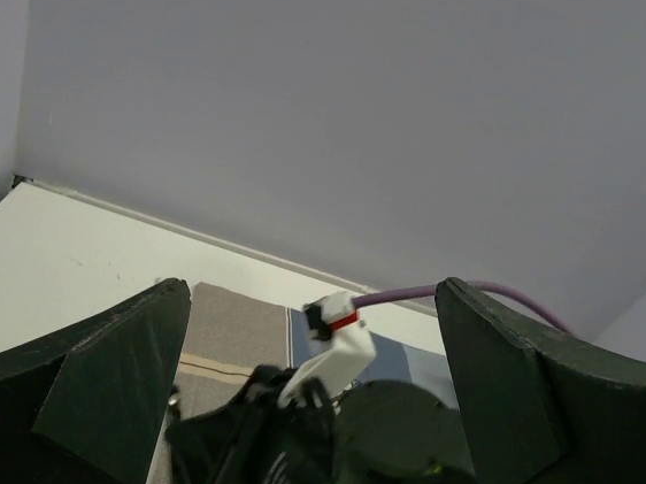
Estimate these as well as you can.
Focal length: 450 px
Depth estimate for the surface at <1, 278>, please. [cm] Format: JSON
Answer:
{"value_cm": 52.8}
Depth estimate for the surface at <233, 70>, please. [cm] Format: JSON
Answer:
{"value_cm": 62.6}
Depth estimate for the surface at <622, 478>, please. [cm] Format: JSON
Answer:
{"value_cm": 6.1}
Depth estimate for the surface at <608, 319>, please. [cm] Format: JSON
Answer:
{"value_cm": 97.0}
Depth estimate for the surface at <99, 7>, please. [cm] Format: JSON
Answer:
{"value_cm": 57.2}
